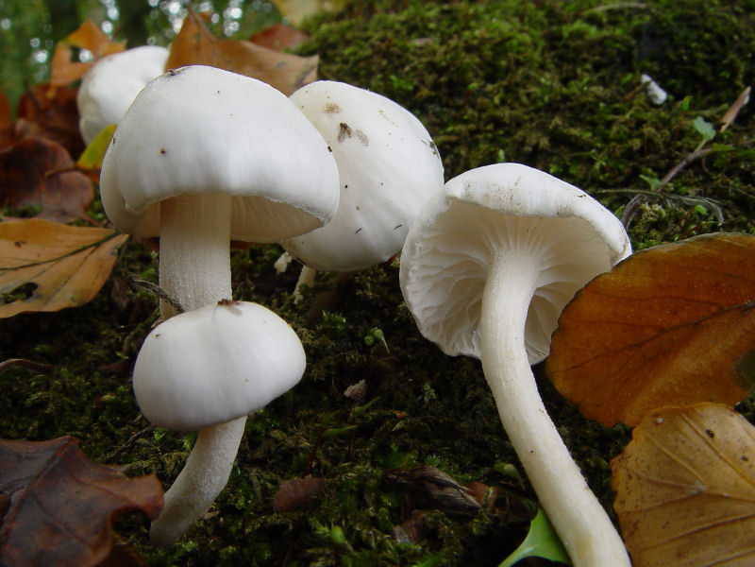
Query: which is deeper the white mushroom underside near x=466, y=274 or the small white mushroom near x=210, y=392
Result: The white mushroom underside.
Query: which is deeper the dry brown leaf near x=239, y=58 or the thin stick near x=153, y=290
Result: The dry brown leaf.
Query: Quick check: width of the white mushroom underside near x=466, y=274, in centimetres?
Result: 5.0 centimetres.
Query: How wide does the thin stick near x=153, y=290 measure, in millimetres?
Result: 2 millimetres.
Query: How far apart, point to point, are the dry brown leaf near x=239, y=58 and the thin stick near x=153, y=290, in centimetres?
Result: 12.9 centimetres.
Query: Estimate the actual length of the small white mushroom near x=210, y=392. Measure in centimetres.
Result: 4.6 centimetres.
